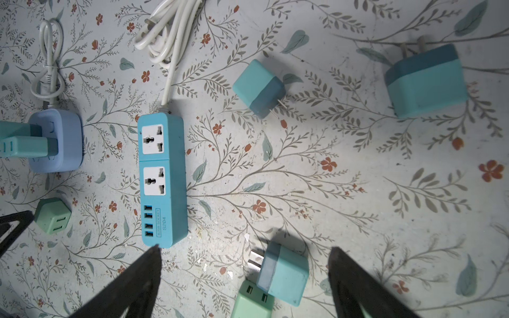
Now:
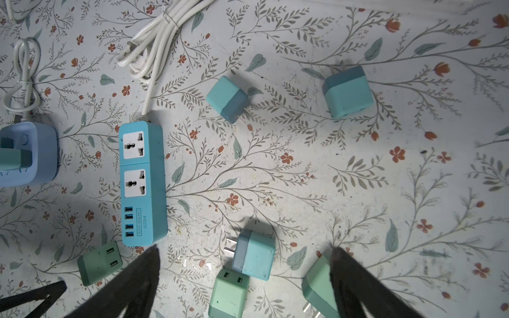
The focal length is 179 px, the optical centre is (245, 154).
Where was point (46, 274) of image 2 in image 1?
[77, 257]
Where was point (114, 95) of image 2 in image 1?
[133, 81]
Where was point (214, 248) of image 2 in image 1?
[236, 257]
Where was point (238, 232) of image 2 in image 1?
[264, 244]
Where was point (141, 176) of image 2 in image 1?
[161, 174]
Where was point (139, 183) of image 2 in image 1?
[158, 182]
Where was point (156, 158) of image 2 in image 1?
[177, 153]
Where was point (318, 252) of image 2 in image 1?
hidden
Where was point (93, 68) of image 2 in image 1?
[112, 51]
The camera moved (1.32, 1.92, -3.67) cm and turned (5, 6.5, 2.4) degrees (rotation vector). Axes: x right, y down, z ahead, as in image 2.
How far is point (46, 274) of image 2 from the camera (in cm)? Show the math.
Match in image 1: (77, 257)
Lens distortion: small, but non-square pixels can throw off triangulation
Depth by eye ≈ 30.1 cm
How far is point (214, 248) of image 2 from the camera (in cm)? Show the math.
Match in image 1: (236, 257)
Lens distortion: small, but non-square pixels can throw off triangulation
Depth by eye ≈ 24.7 cm
